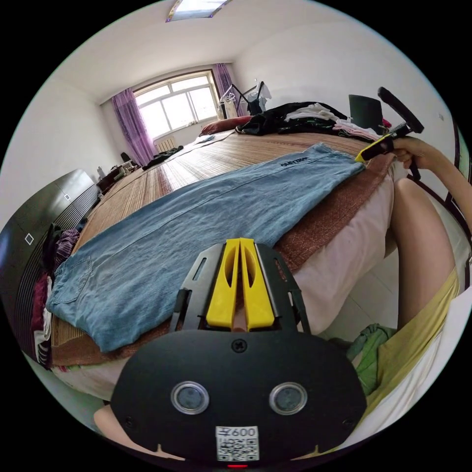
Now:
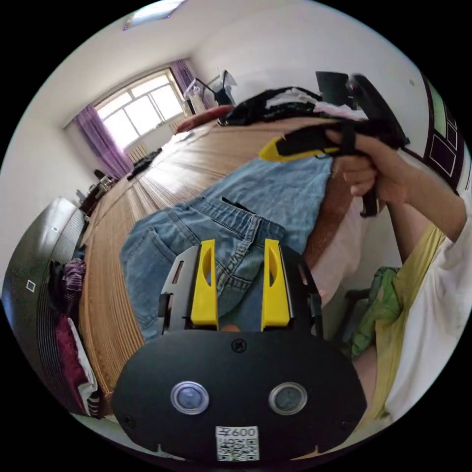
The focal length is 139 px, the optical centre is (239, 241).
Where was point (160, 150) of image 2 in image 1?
[181, 147]
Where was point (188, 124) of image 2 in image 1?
[212, 127]
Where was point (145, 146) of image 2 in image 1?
[174, 141]
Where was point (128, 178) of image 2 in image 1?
[144, 167]
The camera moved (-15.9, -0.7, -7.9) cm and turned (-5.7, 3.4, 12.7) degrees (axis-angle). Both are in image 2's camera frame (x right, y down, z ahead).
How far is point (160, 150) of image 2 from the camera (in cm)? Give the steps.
Same point in image 1: (181, 147)
Lens distortion: too large to triangulate
Depth by eye ≈ 201.5 cm
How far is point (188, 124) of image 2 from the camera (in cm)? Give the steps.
Same point in image 1: (212, 127)
Lens distortion: too large to triangulate
Depth by eye ≈ 187.6 cm
